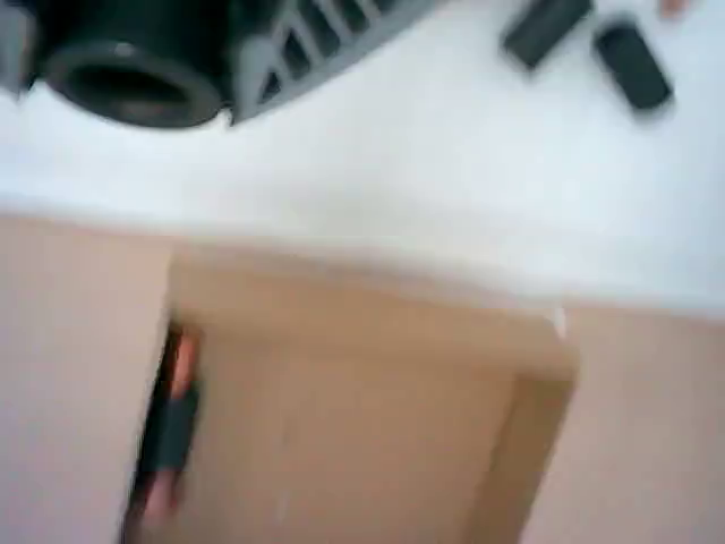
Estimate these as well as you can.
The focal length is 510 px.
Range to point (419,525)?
approximately 317 mm

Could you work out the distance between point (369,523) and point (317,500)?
approximately 35 mm

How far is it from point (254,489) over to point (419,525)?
approximately 104 mm

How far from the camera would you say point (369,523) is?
approximately 318 mm

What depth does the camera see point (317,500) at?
approximately 320 mm

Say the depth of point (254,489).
approximately 321 mm

